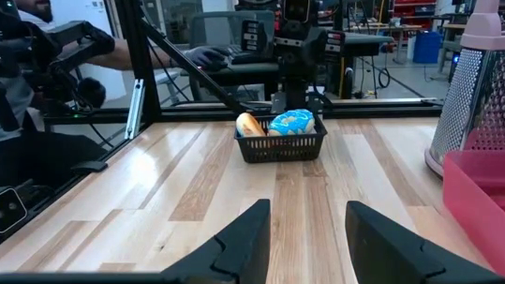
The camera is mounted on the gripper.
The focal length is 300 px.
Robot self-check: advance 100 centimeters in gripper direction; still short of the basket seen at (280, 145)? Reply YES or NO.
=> NO
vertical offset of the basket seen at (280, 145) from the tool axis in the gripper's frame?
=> down 10.2 centimeters
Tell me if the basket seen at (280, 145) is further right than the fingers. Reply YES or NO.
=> NO
